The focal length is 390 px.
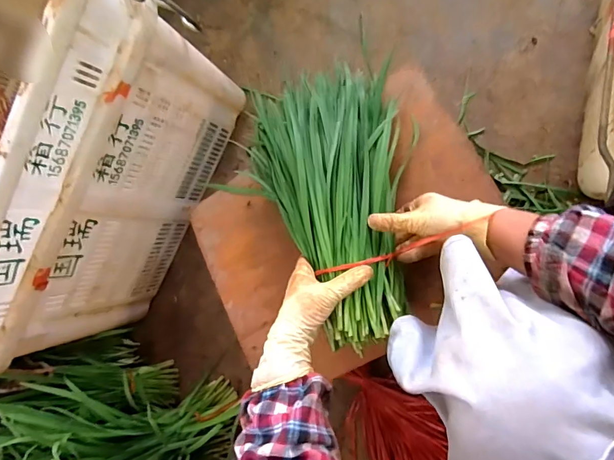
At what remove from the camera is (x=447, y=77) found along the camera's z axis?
0.709 meters

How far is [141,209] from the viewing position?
29.41 inches

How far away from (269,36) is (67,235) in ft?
1.833

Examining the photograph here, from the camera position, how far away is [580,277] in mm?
303

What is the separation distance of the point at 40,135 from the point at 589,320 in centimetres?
64.5

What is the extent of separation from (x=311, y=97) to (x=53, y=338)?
0.592 metres

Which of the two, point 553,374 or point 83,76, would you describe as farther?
point 83,76

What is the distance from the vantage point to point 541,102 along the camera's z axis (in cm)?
65.0

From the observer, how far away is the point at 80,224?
0.640 m

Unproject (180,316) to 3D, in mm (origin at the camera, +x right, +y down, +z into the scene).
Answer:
(-286, 198, 917)

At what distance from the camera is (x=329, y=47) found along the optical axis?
2.664ft

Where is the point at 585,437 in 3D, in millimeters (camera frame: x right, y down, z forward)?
(179, 133, 239)

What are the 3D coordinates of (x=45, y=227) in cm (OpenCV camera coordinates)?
(-37.4, -0.3, 59.1)

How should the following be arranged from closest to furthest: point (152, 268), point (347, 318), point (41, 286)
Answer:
point (347, 318)
point (41, 286)
point (152, 268)

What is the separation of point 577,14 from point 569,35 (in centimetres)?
3.7

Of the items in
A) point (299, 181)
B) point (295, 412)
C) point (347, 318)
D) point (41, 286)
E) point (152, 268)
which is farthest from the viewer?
point (152, 268)

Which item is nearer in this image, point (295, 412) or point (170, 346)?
point (295, 412)

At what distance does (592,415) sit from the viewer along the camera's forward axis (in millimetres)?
241

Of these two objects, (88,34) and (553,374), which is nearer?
(553,374)

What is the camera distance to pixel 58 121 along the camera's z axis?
0.541 m

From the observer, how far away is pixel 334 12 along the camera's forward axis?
799mm

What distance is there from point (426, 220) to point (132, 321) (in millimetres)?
745

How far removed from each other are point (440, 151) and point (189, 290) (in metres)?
0.644
